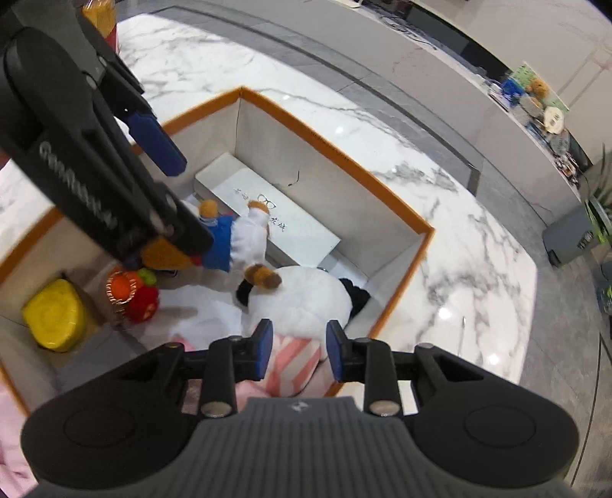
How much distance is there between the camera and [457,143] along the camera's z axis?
1.238 meters

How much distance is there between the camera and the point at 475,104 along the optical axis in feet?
3.626

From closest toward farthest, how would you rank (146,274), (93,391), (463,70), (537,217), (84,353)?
(93,391)
(84,353)
(146,274)
(463,70)
(537,217)

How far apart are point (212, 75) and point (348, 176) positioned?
344 mm

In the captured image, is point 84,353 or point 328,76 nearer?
point 84,353

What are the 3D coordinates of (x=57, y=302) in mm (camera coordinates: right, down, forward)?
(-184, 33, 155)

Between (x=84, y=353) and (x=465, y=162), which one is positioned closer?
(x=84, y=353)

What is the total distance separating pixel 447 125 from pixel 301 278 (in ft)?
4.998

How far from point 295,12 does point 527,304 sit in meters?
1.804

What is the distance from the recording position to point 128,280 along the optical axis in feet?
0.665

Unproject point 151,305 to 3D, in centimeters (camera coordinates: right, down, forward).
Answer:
(-12.5, 3.9, 21.4)

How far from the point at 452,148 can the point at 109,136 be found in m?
1.478

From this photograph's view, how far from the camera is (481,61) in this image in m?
1.092

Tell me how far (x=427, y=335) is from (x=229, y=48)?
594 mm

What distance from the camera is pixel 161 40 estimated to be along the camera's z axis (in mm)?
417

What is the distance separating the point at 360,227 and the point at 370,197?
38 millimetres

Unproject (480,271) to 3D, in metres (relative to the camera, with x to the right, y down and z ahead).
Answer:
(0.263, 0.019, 0.361)

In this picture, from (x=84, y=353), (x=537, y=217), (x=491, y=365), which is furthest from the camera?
(x=537, y=217)

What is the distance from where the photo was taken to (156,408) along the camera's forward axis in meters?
0.051

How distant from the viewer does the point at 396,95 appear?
1267mm

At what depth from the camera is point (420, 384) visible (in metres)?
0.074

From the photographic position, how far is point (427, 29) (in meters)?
1.139

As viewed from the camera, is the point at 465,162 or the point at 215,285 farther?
the point at 465,162
